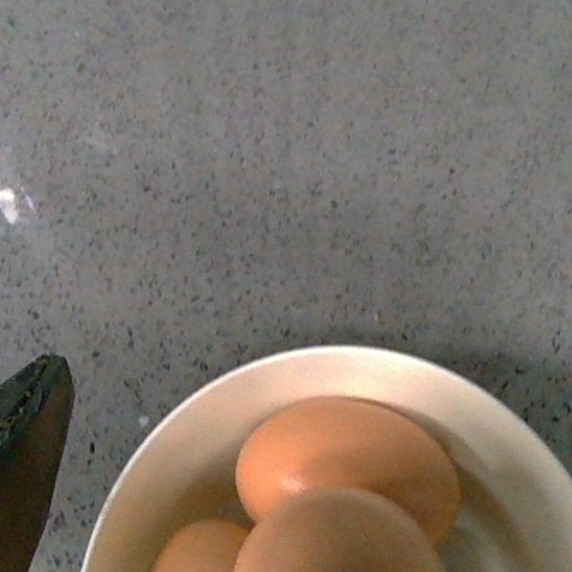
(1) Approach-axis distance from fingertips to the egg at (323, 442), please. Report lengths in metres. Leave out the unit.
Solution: 0.042
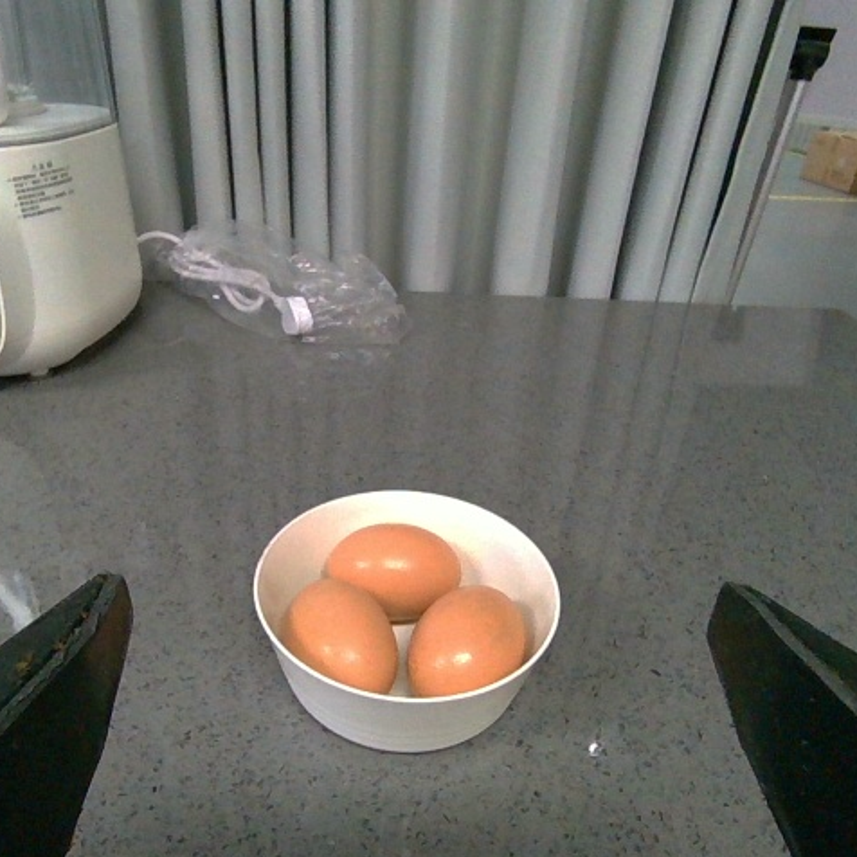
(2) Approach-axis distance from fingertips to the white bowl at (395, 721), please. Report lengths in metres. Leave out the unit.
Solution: 0.092
